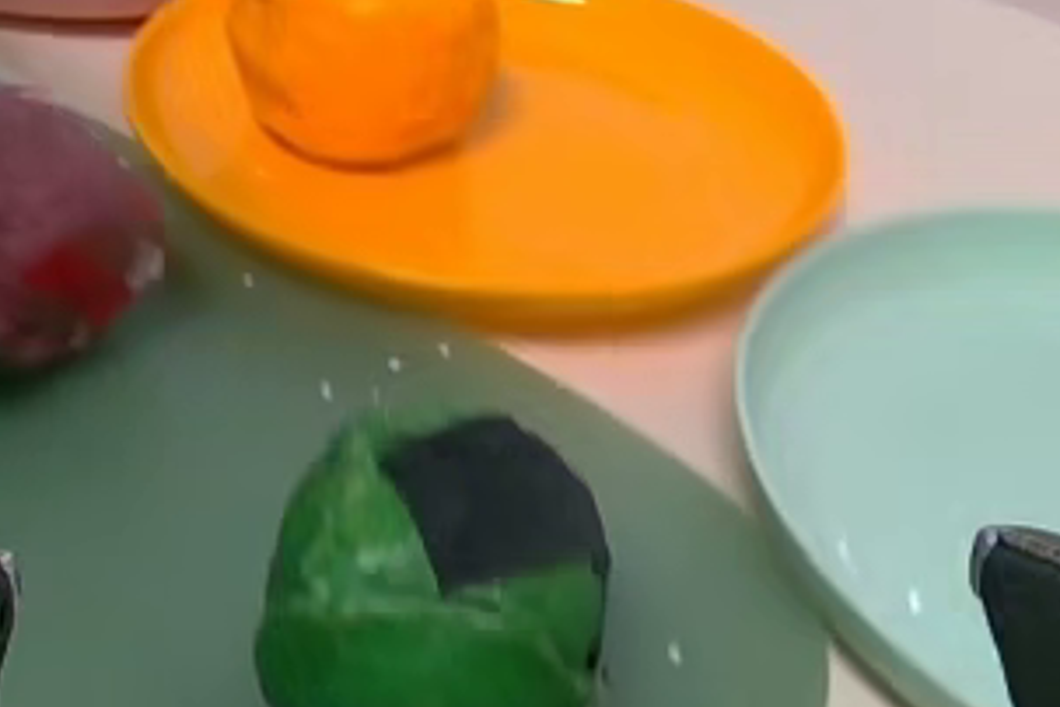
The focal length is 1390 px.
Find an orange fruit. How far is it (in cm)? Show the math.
Pixel: (362, 26)
Endpoints: (232, 38), (495, 38)
Span in the image = 495 − 232 = 263 px
Physical span ≈ 6.7 cm
Distance from the camera = focal length × physical span ÷ span in the image = 1390 × 6.7 ÷ 263 = 35.4 cm
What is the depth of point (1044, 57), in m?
0.472
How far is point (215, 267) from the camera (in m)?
0.332
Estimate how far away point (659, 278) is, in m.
0.315
